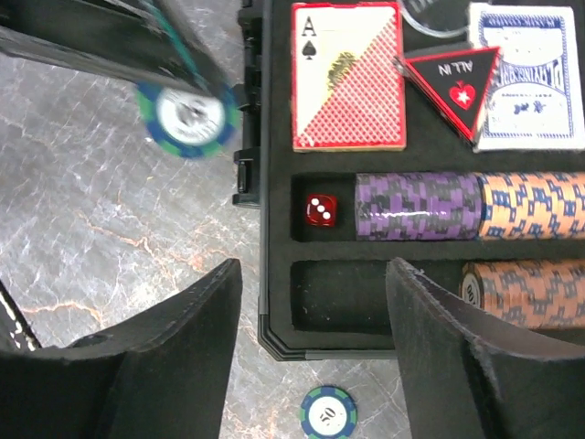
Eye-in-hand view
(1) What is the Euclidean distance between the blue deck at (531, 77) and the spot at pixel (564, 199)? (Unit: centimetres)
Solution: 7.6
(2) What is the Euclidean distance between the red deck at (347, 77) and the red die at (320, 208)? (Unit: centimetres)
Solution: 7.9
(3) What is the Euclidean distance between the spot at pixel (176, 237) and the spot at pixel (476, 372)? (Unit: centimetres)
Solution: 27.3
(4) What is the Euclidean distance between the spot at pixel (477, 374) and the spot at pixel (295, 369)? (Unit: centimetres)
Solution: 23.9
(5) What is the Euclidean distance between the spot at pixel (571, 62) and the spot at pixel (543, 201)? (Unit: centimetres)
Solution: 9.1
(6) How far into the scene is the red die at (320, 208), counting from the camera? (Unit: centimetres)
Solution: 23.6
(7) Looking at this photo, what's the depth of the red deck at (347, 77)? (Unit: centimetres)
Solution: 23.1
